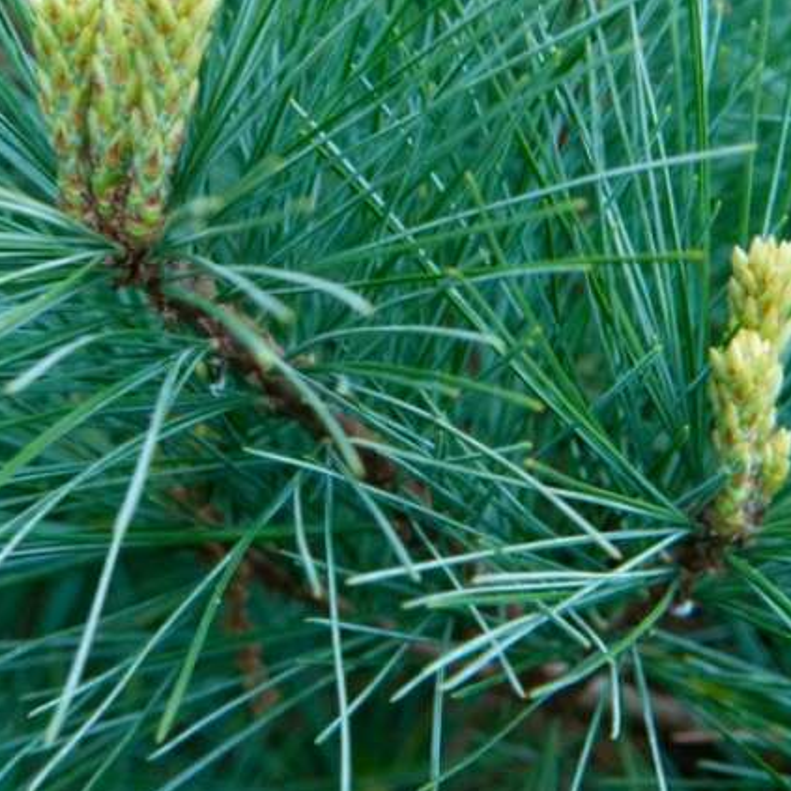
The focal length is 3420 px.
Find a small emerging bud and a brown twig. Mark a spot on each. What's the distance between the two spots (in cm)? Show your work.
Small emerging bud: at (122, 81), depth ~ 37.1 cm
Brown twig: at (260, 369), depth ~ 39.4 cm
Gap across the image ~ 3.6 cm
Depth gap = 39.4 - 37.1 = 2.3 cm
Straight-line distance = sqrt(gap across the image**2 + depth gap**2) = sqrt(3.6**2 + 2.3**2) = 4.3 cm
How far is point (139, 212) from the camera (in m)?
0.376
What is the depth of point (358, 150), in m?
0.394
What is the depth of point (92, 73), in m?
0.372
